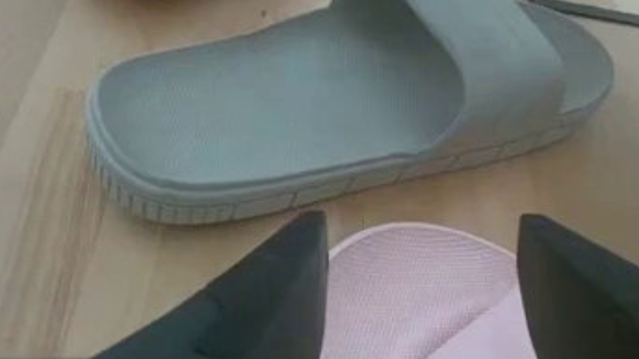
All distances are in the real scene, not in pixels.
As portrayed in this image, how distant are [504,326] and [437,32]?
125mm

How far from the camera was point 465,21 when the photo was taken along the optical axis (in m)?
0.26

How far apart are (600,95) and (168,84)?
0.21 meters

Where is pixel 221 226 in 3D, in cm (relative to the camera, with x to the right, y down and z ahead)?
(-3.9, 1.8, 25.2)

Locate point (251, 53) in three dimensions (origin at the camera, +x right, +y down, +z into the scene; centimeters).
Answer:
(-3.0, -5.8, 27.7)

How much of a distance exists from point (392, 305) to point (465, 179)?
0.09 metres

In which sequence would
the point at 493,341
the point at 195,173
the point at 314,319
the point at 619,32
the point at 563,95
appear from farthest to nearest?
the point at 619,32 → the point at 563,95 → the point at 195,173 → the point at 493,341 → the point at 314,319

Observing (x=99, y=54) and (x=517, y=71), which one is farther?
(x=99, y=54)

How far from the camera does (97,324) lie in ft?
0.73

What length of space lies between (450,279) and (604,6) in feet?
0.90

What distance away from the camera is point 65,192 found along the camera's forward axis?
9.86 inches

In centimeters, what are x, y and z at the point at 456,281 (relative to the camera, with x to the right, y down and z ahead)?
(5.3, 3.9, 23.1)

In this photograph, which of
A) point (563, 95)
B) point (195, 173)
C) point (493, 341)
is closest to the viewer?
point (493, 341)

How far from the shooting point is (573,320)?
3.27 inches

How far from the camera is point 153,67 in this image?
25.7cm

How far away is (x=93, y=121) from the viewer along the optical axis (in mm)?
232

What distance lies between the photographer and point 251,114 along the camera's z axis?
10.11 inches

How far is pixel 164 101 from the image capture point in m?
0.25

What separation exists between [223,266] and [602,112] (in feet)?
0.76

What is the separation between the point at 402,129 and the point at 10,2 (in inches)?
8.06

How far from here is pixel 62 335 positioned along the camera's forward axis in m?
0.22

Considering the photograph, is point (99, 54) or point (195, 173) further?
point (99, 54)

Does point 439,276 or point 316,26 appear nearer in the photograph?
point 439,276
